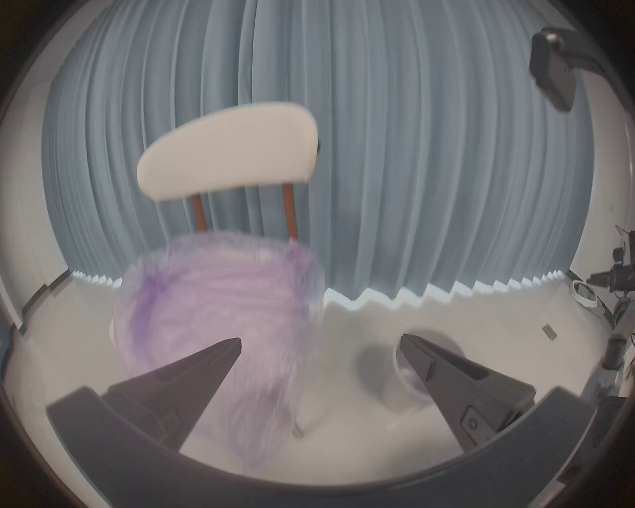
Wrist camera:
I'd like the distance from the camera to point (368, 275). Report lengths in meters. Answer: 0.815m
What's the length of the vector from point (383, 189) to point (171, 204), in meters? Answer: 0.910m
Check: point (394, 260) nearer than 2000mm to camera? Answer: yes
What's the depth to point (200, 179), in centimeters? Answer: 36.6cm
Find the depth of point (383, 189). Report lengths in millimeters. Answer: 632mm
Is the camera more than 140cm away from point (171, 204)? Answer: no
